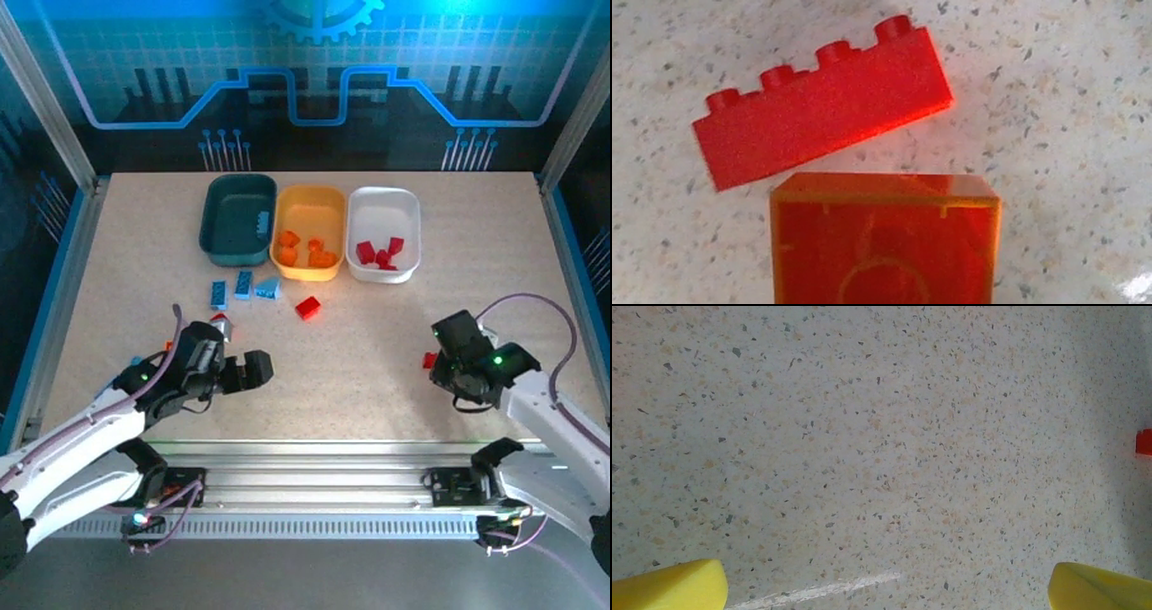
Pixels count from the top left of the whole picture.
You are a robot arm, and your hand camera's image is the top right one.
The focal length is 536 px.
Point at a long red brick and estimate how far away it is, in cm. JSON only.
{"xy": [824, 118], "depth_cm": 12.9}
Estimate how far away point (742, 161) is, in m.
0.132
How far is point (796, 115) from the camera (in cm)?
13.0
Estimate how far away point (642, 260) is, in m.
0.175
